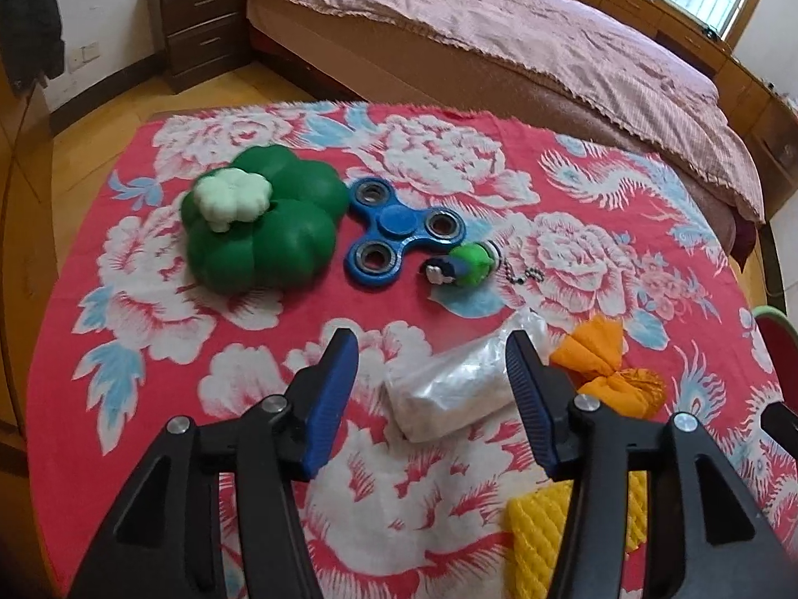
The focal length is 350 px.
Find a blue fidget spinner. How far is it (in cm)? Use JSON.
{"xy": [398, 227], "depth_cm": 18.6}
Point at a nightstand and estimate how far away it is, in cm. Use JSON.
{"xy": [197, 10], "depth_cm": 89.4}
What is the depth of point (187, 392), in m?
0.117
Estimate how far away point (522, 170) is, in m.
0.261
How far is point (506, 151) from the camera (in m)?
0.272
